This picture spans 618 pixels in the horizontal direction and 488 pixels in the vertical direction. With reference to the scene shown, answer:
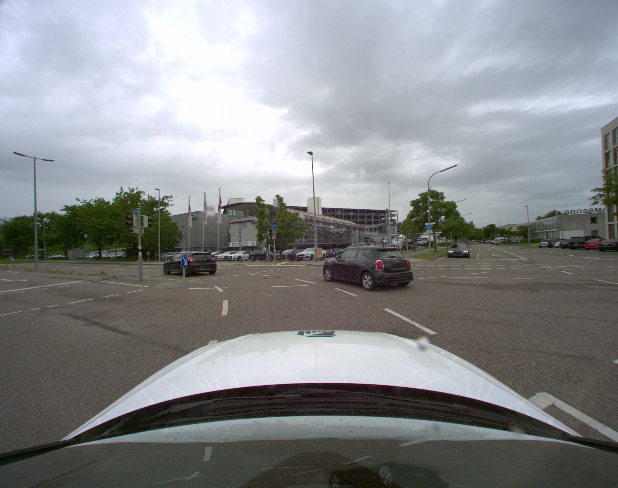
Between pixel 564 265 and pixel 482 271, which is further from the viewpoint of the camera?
pixel 564 265

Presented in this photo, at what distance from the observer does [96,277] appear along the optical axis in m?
12.9

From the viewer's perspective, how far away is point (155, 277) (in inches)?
503

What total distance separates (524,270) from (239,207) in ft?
175

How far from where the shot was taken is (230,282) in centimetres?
1034

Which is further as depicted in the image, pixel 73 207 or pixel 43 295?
pixel 73 207

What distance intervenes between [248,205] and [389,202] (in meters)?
35.8

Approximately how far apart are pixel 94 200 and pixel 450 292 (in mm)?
50410

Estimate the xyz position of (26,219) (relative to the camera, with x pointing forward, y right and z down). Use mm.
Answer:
(63529, -78814, -6416)

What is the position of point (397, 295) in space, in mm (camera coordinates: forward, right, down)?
(6466, 2346, 1462)

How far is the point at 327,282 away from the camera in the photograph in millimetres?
9195

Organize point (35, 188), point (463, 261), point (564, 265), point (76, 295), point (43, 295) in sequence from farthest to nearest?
point (35, 188) → point (463, 261) → point (564, 265) → point (43, 295) → point (76, 295)

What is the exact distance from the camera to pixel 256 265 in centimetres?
2078

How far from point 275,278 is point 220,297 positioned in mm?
4042

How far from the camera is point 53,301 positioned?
24.9 ft

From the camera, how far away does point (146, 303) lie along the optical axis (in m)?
6.64

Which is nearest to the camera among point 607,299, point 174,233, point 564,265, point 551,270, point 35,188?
point 607,299

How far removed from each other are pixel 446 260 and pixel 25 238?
97.4 metres

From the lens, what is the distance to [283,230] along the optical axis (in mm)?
24308

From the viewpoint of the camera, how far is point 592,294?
5930 mm

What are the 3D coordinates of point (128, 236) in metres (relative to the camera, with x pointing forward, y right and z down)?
(35.61, -28.44, -0.98)

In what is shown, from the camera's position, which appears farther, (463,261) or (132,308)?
(463,261)

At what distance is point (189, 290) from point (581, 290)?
12.1m
